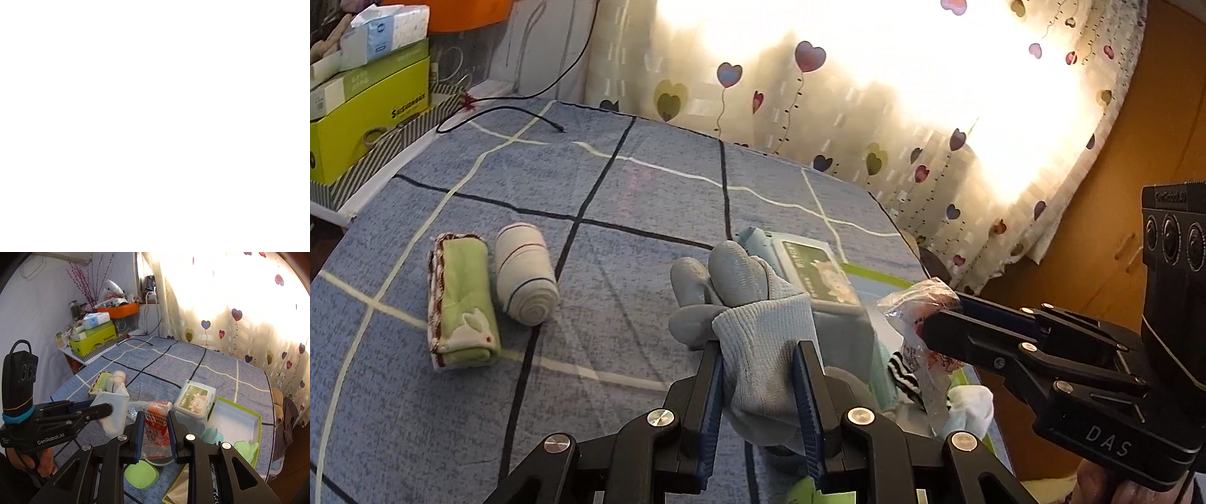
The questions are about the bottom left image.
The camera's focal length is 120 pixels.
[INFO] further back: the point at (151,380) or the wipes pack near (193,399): the point at (151,380)
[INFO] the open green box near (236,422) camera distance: 0.256 m
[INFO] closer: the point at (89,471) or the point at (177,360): the point at (89,471)
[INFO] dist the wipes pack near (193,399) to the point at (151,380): 0.183 m
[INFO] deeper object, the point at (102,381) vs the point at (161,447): the point at (102,381)
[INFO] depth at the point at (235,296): 0.356 m
